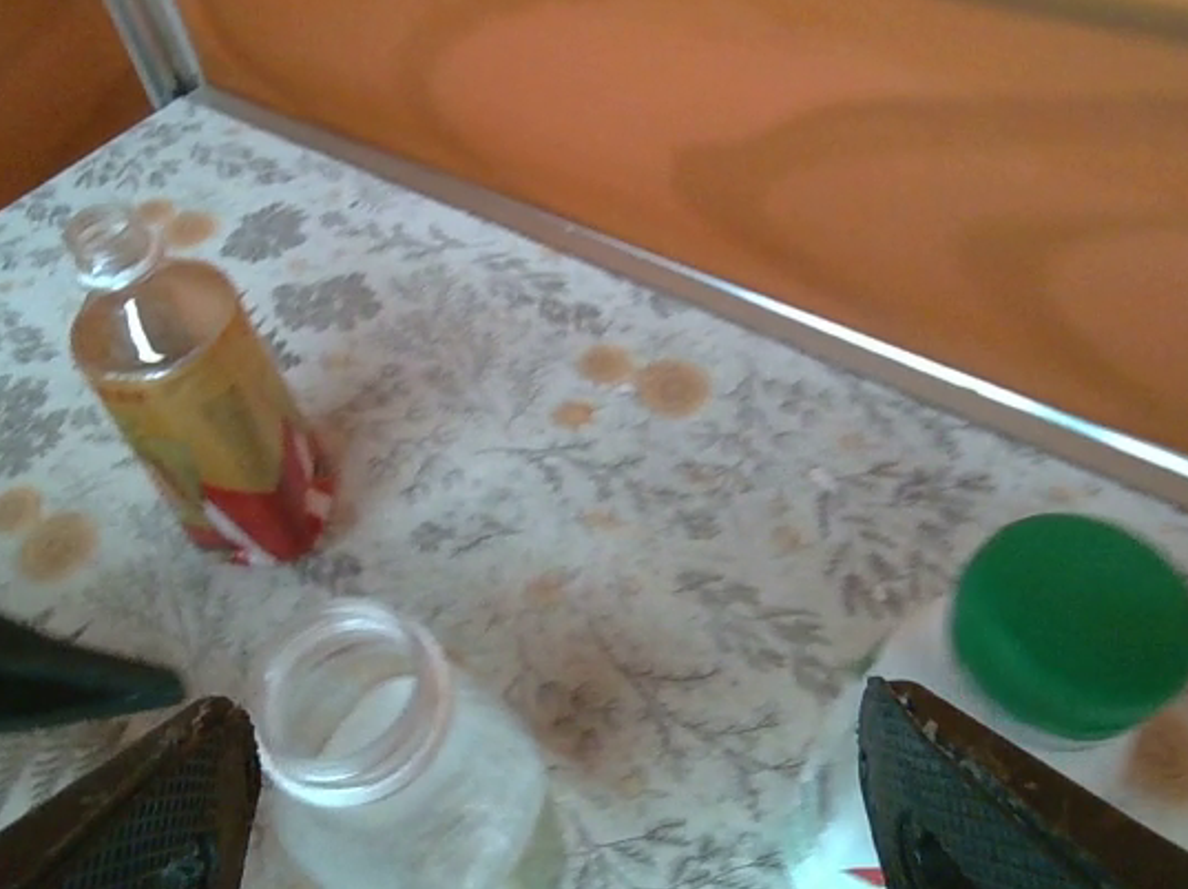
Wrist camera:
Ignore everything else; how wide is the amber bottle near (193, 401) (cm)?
6.5 centimetres
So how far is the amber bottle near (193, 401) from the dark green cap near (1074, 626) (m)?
0.289 metres
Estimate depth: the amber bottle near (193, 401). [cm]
32.6 centimetres
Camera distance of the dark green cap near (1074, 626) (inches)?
6.1 inches
